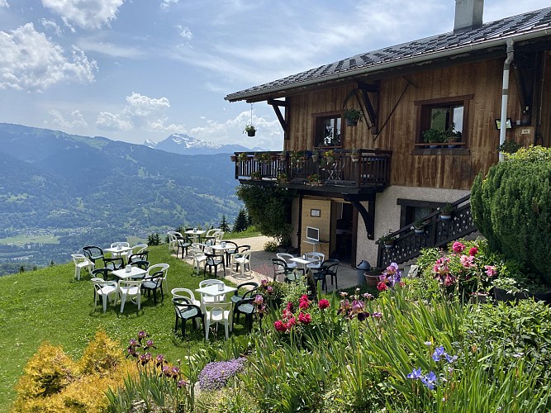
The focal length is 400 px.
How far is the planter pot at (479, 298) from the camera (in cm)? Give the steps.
Endpoints: (470, 298), (487, 298)
True span: about 23.2 cm
Apparent span = 487 - 470 = 17 px
Depth = focal length * true span / apparent span = 400 * 23.2 / 17 = 545.9 cm
